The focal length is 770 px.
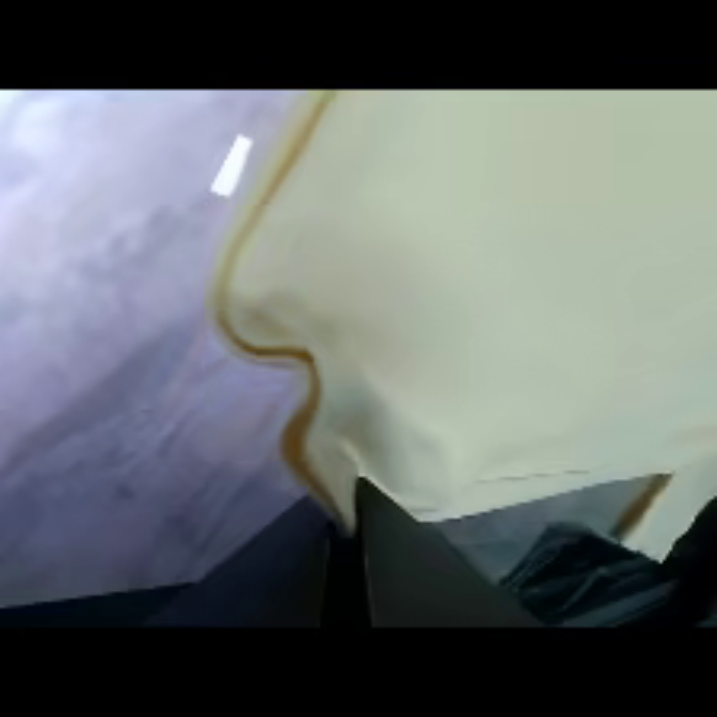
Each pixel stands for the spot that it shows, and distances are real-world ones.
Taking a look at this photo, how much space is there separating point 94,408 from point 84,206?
1.66 inches

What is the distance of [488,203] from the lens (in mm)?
186

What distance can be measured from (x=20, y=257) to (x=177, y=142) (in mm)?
34

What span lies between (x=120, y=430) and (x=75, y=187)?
0.052m

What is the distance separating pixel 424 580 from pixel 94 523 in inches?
3.26

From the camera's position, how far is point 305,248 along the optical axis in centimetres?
16.7

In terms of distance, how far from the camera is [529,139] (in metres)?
0.182

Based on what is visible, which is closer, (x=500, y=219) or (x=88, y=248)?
(x=88, y=248)

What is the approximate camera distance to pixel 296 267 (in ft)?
0.550

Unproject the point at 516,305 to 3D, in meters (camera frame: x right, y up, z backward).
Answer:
(0.050, 0.018, -0.211)

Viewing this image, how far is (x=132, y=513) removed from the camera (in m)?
0.175

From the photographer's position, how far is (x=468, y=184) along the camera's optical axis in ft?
0.589

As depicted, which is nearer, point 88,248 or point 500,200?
point 88,248

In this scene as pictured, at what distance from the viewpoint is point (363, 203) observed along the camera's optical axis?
16.8cm

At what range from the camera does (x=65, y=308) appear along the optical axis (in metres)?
0.139

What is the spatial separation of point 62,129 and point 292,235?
0.052 m

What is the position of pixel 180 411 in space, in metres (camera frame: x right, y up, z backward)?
(-0.033, -0.009, -0.167)

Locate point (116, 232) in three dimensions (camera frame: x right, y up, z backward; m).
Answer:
(-0.039, 0.025, -0.138)

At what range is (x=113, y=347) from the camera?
15.0cm
